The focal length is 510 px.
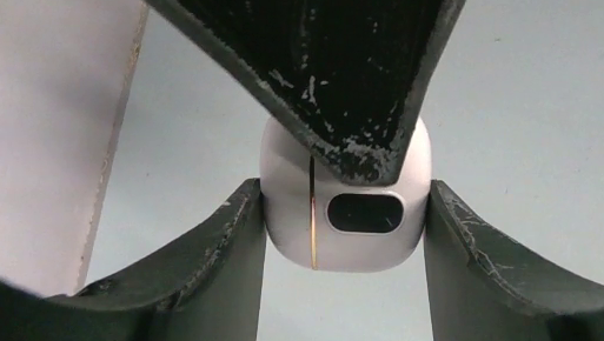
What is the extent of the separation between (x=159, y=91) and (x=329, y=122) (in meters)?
0.461

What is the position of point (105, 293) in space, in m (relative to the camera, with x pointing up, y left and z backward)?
(-0.017, 0.027, -0.076)

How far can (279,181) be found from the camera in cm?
12.8

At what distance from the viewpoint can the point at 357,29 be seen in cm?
7.9

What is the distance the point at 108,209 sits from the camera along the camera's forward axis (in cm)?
56.8

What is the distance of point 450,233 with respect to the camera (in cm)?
10.5

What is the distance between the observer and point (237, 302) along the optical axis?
10.4cm

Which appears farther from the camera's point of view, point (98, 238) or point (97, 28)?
point (98, 238)

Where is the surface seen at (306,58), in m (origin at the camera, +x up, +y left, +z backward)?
(0.019, -0.001, -0.083)

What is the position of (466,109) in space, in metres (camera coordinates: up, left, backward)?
(0.043, -0.117, -0.347)

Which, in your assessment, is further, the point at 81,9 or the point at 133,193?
the point at 133,193

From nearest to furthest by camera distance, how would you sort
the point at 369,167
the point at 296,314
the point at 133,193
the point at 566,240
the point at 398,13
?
1. the point at 398,13
2. the point at 369,167
3. the point at 566,240
4. the point at 296,314
5. the point at 133,193

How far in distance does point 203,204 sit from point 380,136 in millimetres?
411

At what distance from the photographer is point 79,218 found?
1.930 ft

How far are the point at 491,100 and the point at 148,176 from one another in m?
0.350

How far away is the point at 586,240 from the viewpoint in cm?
30.7

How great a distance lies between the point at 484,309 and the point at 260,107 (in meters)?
0.388

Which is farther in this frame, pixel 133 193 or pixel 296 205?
pixel 133 193

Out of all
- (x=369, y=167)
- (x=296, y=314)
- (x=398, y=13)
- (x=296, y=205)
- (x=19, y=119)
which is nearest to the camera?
(x=398, y=13)

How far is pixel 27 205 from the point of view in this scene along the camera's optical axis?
539 mm

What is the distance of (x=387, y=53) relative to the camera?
0.083 metres

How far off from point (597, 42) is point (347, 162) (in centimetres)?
27.8

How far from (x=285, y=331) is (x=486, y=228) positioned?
1.182 feet
